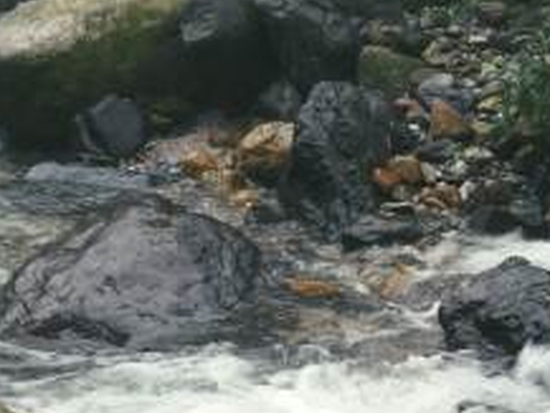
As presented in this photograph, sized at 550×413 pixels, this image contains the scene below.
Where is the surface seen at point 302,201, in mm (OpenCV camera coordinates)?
(205, -35, 9205)

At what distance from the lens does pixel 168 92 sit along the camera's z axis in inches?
443

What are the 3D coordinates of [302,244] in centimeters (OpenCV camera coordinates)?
(19, 26, 882)

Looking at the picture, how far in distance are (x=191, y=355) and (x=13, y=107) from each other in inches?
194

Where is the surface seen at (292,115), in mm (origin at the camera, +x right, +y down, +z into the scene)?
(157, -746, 10640)

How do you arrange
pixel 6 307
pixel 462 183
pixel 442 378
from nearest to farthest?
1. pixel 442 378
2. pixel 6 307
3. pixel 462 183

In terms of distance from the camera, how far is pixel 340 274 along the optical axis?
8213 mm

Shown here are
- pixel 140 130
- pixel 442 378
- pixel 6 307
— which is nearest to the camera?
pixel 442 378

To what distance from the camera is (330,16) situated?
1077 cm

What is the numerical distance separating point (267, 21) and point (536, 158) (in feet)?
9.98

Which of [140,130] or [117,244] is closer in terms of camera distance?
[117,244]

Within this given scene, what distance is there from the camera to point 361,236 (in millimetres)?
8588

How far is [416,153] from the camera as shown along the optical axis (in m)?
9.49

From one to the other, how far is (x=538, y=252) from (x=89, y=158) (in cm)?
442

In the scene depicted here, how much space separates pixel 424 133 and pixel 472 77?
0.99 m

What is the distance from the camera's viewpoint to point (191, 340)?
23.9 ft

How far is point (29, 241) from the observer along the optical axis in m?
9.21

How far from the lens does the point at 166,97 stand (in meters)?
11.2

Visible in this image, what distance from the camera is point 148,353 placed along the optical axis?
7.16m

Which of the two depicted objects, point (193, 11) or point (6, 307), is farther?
point (193, 11)

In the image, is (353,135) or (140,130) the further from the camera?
(140,130)

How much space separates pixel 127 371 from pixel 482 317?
1.92 meters

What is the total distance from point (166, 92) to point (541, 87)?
359 cm
